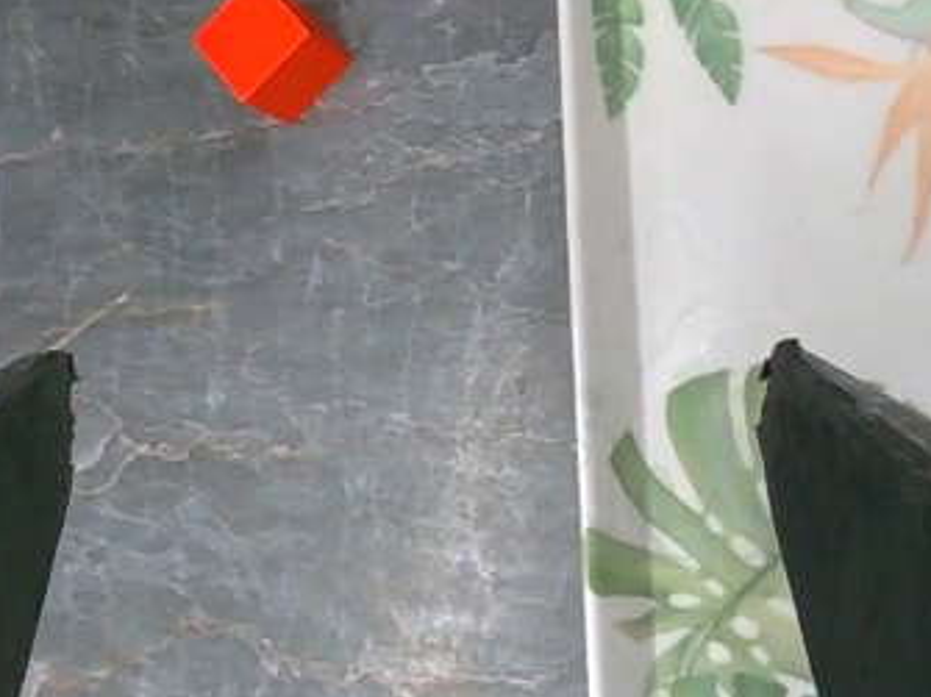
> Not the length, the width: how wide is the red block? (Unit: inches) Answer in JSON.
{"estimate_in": 1.3}
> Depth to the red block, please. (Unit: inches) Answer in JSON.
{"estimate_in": 11.9}
